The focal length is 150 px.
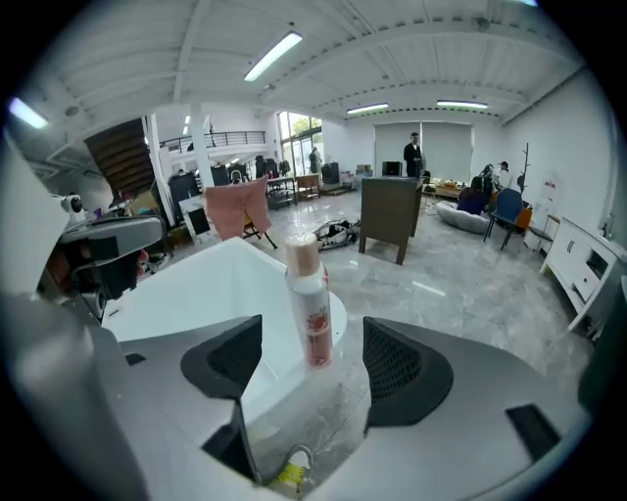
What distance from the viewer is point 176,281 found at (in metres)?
0.542

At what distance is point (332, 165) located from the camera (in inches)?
212.12

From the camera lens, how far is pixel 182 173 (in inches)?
86.10

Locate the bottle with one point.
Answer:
(309, 298)

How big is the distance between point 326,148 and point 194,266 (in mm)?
6632

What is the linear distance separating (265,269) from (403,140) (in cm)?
592.9

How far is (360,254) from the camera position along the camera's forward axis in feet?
5.007

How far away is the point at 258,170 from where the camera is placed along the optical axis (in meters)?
3.638

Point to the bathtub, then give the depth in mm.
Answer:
(196,284), 603 mm

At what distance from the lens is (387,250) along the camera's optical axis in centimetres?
154.3

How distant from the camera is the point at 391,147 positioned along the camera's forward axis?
13.759 ft

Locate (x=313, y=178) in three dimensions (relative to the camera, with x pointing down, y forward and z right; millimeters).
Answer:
(-2076, 4175, -19)

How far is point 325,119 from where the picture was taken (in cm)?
400.4

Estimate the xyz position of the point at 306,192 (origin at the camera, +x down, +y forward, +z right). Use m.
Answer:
(-1.722, 4.392, -0.230)

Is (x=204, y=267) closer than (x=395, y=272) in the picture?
Yes

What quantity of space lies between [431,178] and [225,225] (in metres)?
5.870

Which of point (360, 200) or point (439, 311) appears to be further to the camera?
point (360, 200)

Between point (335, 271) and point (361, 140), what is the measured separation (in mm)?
5523

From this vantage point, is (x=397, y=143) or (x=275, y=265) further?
(x=397, y=143)
